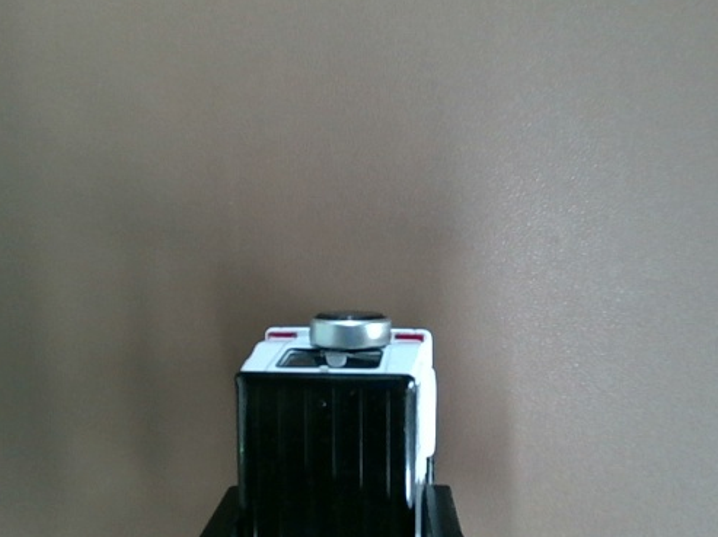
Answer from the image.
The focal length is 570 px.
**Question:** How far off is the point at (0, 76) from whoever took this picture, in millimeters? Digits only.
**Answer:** 187

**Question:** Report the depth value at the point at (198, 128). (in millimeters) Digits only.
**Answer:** 179

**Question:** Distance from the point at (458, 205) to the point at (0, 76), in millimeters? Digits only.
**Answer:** 152

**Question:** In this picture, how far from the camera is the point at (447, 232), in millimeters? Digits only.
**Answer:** 169

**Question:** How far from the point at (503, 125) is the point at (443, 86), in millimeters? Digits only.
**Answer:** 21

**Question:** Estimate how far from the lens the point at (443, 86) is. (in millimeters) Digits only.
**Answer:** 169

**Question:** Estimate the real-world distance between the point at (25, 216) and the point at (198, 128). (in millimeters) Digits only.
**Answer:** 65

